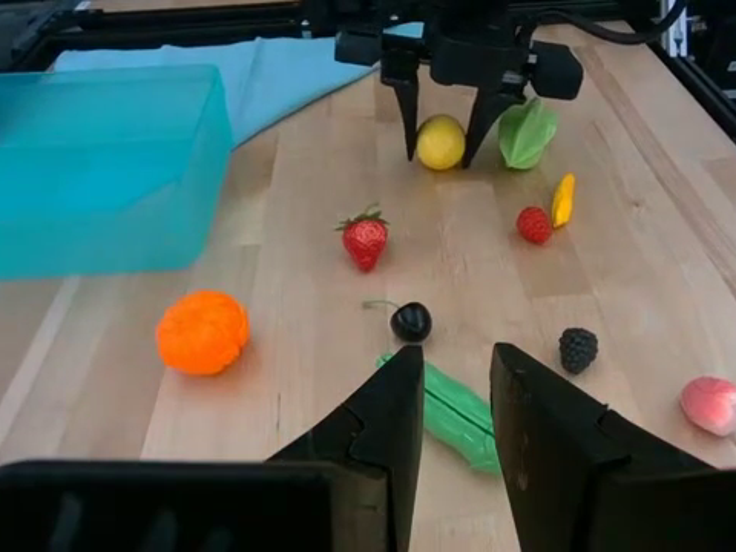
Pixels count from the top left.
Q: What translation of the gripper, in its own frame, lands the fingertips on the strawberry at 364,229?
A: Left: 4.5 cm / down: 2.8 cm / forward: 23.7 cm.
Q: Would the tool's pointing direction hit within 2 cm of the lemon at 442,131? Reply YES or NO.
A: NO.
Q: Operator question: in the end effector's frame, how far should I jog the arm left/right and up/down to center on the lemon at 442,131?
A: Right: 1.2 cm / up: 3.2 cm.
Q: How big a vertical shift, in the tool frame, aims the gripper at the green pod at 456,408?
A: Down: 9.2 cm.
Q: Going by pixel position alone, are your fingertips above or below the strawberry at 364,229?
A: Below.
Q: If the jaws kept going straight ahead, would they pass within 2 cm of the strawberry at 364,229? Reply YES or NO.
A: NO.
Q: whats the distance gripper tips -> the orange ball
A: Approx. 21.1 cm.
